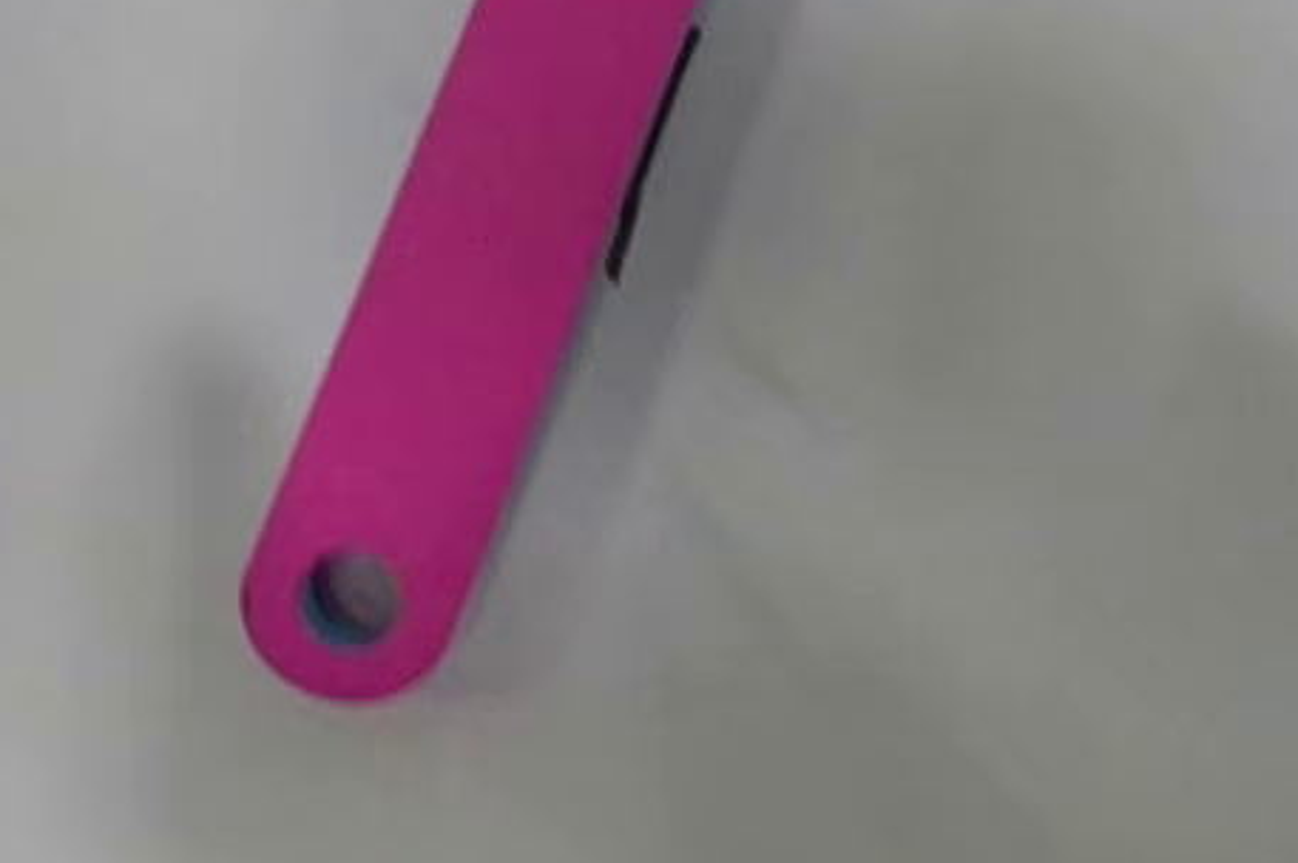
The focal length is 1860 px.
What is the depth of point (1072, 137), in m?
0.186
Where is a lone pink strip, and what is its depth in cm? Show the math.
Pixel: (541, 103)
Opposite edges: (454, 46), (662, 130)
Size in pixels = √((662 − 454)² + (130 − 46)²) = 224 px
Real size ≈ 2.1 cm
Distance from the camera = focal length × real size / size in pixels = 1860 × 2.1 / 224 = 17.4 cm
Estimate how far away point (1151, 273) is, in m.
0.183
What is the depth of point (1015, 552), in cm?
17.9
